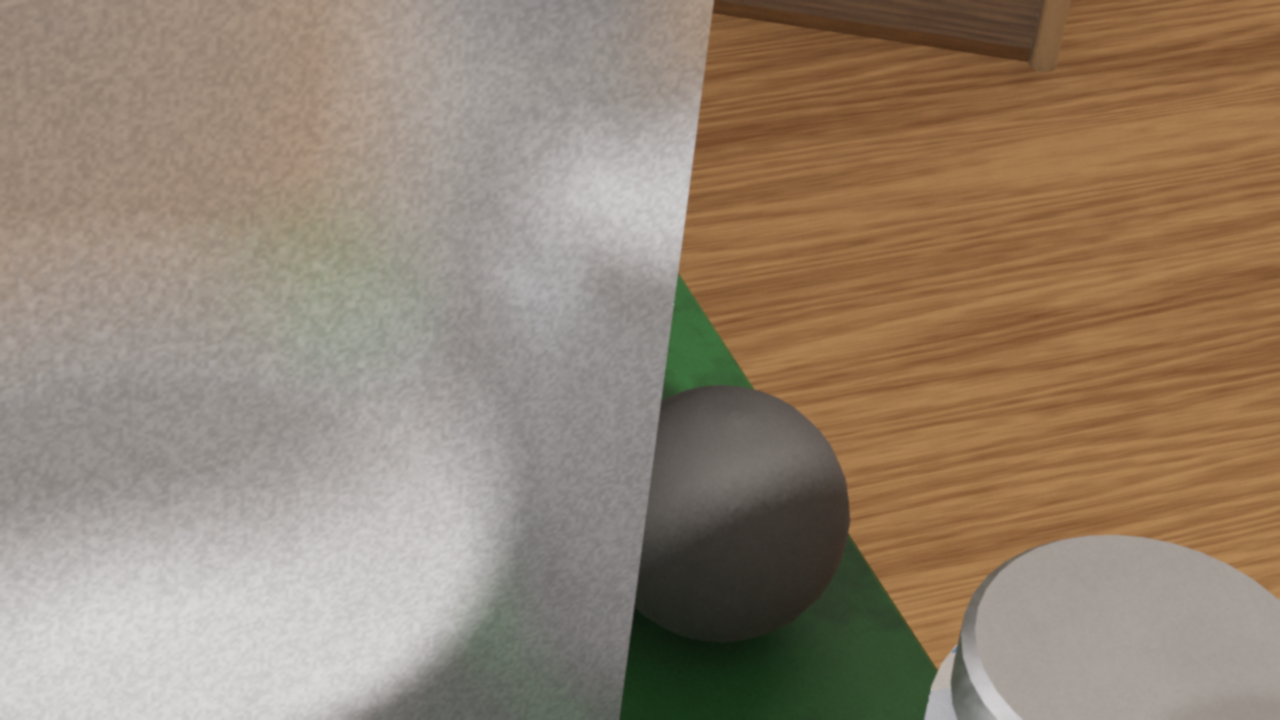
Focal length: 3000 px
closer: the ball @ (738, 515) or the surface at (522, 274): the surface at (522, 274)
the surface at (282, 338) depth value: 454 millimetres
the surface at (51, 325) camera range: 429 millimetres
depth reading for the surface at (584, 511): 515 millimetres
nearest pick (the surface at (859, 536), the surface at (93, 541)): the surface at (93, 541)
